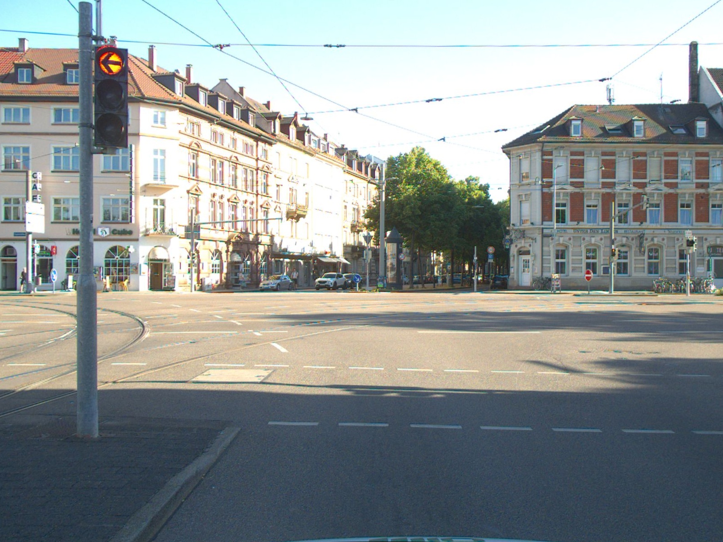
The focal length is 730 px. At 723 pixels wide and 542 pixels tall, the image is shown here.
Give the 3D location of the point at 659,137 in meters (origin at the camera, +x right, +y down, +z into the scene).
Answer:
(23.76, -10.14, 57.21)

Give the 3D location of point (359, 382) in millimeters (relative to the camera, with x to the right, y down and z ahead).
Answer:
(-18, 1365, 9409)

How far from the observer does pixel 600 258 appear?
57.3 m

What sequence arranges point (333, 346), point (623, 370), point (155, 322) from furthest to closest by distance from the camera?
point (155, 322)
point (333, 346)
point (623, 370)

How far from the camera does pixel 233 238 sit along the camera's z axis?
67.9m

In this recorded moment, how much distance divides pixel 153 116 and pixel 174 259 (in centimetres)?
1089

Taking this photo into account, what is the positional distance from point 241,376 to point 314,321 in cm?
1009

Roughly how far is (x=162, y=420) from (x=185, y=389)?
5.32ft

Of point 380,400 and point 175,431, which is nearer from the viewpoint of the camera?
point 175,431

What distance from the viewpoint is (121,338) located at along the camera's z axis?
48.8ft

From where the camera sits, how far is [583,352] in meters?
13.0

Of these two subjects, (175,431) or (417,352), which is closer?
(175,431)

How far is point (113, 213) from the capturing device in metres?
58.1

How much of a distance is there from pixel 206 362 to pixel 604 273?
2007 inches

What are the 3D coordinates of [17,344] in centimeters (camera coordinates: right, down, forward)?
(-632, 130, 1368)

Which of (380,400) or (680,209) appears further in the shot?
(680,209)

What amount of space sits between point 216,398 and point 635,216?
5483cm

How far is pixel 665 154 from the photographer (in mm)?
57220

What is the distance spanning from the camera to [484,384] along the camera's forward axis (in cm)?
941

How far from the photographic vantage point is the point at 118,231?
190ft

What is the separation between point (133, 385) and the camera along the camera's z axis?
899cm

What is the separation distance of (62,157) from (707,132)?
51.2 m

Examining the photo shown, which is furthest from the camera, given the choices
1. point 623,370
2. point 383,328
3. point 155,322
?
point 155,322
